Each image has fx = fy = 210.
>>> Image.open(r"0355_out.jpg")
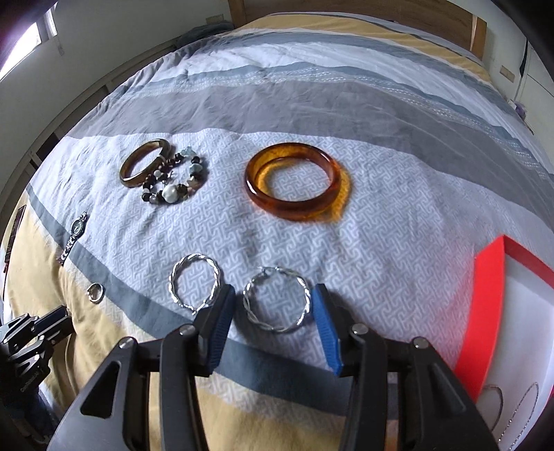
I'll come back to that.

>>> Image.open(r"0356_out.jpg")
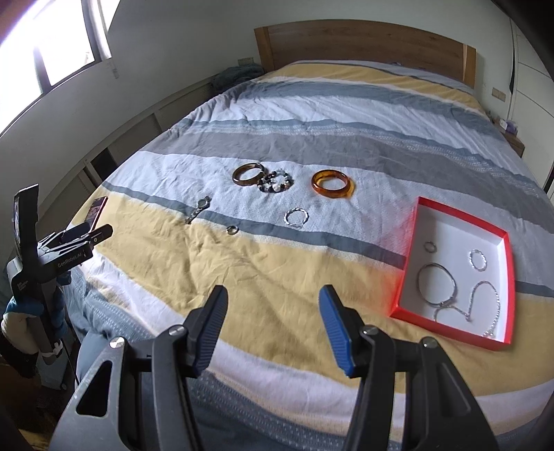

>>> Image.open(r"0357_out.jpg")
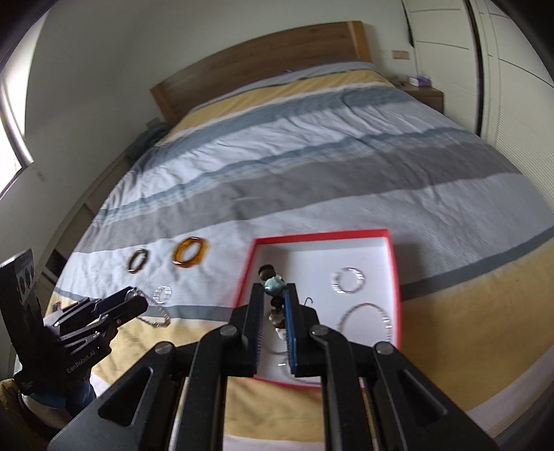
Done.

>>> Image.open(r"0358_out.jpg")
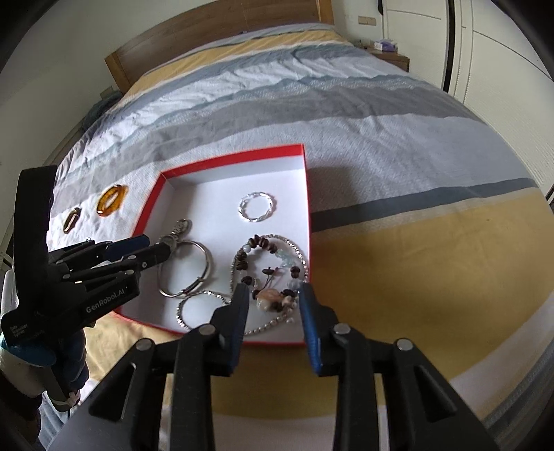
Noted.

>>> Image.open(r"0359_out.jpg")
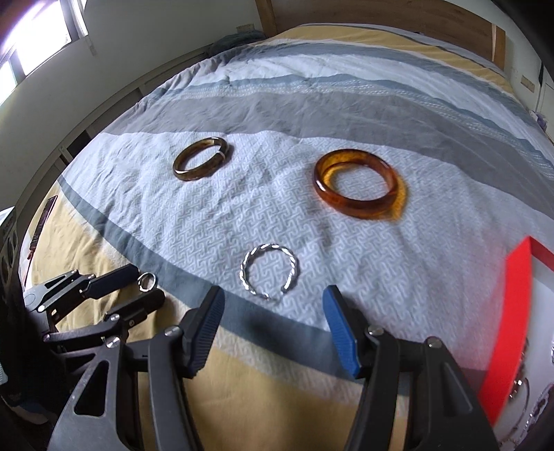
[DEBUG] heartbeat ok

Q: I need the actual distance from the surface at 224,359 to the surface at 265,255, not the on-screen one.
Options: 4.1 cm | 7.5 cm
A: 7.5 cm
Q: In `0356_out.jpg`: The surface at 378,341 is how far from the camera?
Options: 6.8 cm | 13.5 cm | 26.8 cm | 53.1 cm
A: 6.8 cm
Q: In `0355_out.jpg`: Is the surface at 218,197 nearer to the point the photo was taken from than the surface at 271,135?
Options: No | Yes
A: Yes
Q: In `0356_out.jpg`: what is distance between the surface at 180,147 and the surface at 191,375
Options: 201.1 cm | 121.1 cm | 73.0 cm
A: 73.0 cm
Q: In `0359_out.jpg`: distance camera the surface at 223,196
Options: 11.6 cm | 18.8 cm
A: 18.8 cm
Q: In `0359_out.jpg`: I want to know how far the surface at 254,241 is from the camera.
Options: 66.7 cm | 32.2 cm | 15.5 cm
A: 15.5 cm
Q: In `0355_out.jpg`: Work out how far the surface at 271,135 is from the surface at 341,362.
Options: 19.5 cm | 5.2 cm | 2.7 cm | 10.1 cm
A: 19.5 cm
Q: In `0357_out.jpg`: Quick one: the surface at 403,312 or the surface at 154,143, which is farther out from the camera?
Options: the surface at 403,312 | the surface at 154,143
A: the surface at 154,143
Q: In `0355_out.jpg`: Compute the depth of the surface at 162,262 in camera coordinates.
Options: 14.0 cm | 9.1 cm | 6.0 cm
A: 14.0 cm
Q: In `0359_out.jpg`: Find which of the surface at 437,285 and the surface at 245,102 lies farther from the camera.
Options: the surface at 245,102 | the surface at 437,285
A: the surface at 245,102
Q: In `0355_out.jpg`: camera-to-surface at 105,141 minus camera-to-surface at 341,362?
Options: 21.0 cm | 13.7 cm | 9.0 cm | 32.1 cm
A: 21.0 cm
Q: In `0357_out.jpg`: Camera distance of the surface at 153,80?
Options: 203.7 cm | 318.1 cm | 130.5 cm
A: 130.5 cm
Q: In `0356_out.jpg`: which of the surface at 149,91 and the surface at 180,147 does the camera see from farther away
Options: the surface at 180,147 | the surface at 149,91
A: the surface at 149,91
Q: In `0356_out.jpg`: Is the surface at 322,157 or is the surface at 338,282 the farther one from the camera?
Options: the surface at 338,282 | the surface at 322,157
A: the surface at 322,157
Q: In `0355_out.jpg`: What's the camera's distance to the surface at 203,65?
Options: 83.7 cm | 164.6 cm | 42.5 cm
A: 42.5 cm
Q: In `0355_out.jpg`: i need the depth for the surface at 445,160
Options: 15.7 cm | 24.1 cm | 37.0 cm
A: 15.7 cm
